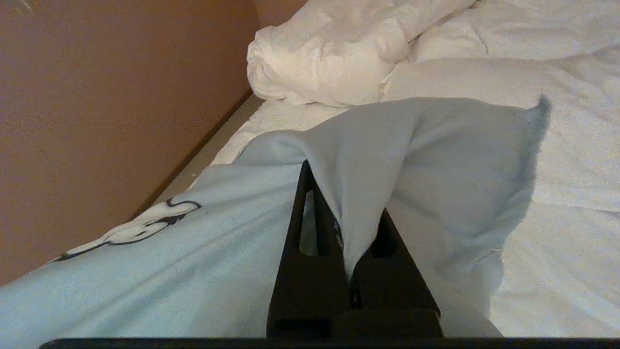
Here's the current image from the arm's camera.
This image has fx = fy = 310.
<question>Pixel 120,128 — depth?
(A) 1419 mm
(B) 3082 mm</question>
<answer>(A) 1419 mm</answer>
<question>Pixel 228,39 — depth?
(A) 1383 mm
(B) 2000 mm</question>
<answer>(B) 2000 mm</answer>
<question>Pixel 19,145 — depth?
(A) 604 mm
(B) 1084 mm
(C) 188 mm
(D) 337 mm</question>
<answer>(B) 1084 mm</answer>
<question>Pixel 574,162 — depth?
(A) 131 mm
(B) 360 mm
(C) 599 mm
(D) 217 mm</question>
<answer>(C) 599 mm</answer>
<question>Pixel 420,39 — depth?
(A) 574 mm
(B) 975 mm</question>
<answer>(B) 975 mm</answer>
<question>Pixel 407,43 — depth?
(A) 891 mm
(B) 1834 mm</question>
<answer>(A) 891 mm</answer>
